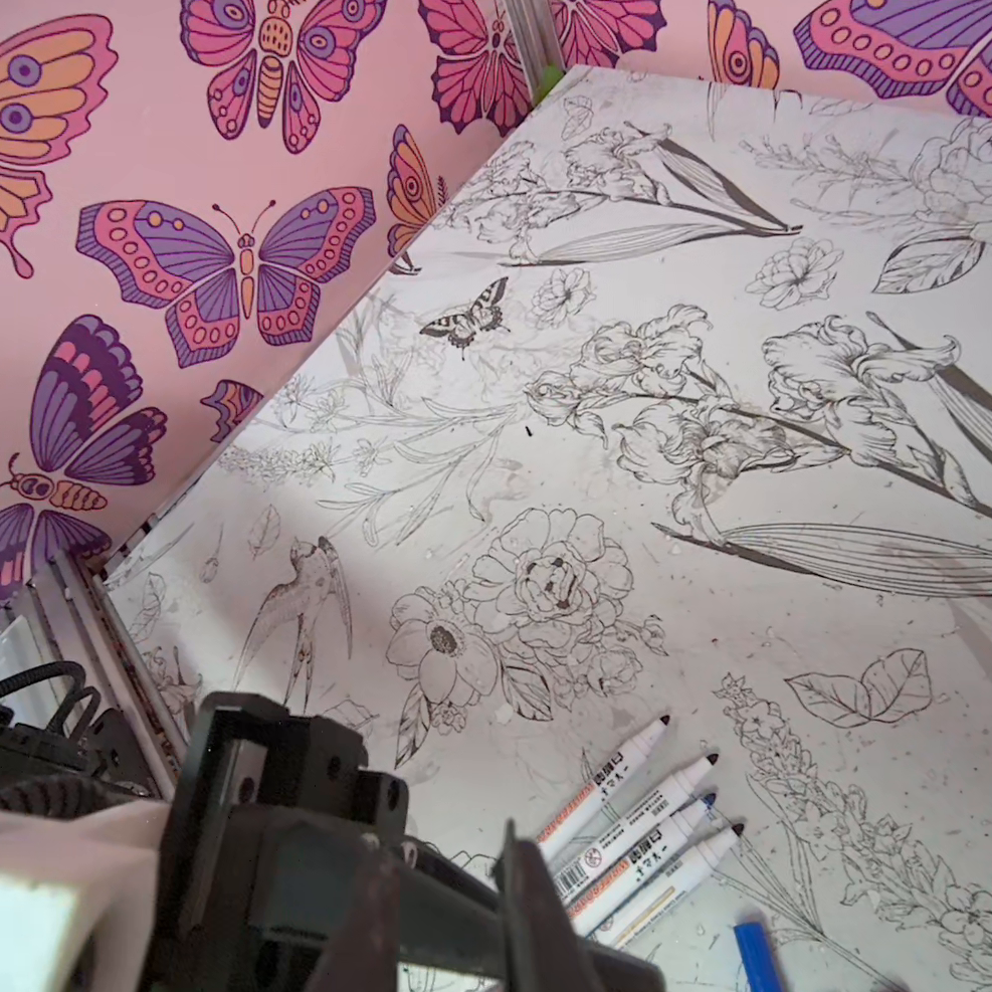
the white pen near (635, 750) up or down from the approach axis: down
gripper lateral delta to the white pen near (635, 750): right by 11cm
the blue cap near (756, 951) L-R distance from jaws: right by 14cm
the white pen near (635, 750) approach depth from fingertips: 21cm
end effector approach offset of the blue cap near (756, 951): 12cm
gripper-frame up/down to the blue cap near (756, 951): down by 22cm
